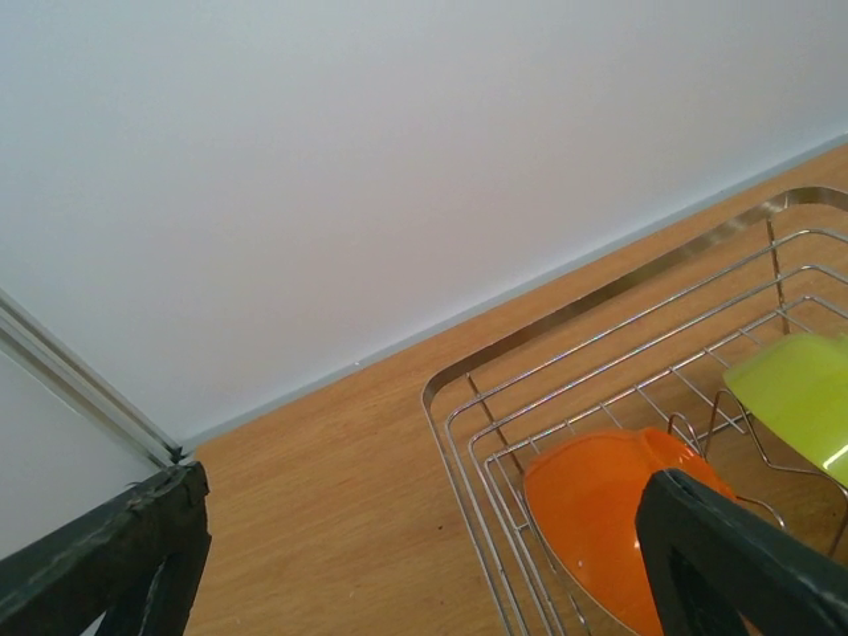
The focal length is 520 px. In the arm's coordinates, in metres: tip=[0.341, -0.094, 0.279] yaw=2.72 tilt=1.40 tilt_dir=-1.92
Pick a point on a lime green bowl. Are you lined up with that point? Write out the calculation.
Lime green bowl: at (793, 384)
Going straight down, the gripper lands: below the image
Offset right in the image ≈ 0.130 m
Offset up in the image ≈ 0.130 m
Image right, in the arm's axes = (cos(yaw), sin(yaw)) = (cos(2.72), sin(2.72)) = (-0.912, 0.409)
Image up, in the arm's axes = (-sin(yaw), cos(yaw)) = (-0.409, -0.912)
Move = offset right · image right + offset up · image up = 0.130 · (-0.912, 0.409) + 0.130 · (-0.409, -0.912) = (-0.172, -0.065) m
New position = tip + move = (0.341, -0.094) + (-0.172, -0.065) = (0.169, -0.159) m
Distance to move = √((-0.172)² + (-0.065)²) = 0.184 m
Lined up (within 0.02 m)? 0.184 ≥ 0.02, so no
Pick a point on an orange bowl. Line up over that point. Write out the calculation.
Orange bowl: at (584, 486)
Going straight down, the gripper lands: below the image
Offset right in the image ≈ 0.020 m
Offset up in the image ≈ 0.098 m
Image right, in the arm's axes = (cos(yaw), sin(yaw)) = (cos(2.72), sin(2.72)) = (-0.912, 0.409)
Image up, in the arm's axes = (-sin(yaw), cos(yaw)) = (-0.409, -0.912)
Move = offset right · image right + offset up · image up = 0.020 · (-0.912, 0.409) + 0.098 · (-0.409, -0.912) = (-0.058, -0.081) m
New position = tip + move = (0.341, -0.094) + (-0.058, -0.081) = (0.283, -0.175) m
Distance to move = √((-0.058)² + (-0.081)²) = 0.100 m
Lined up already (within 0.02 m)? 0.100 ≥ 0.02, so no
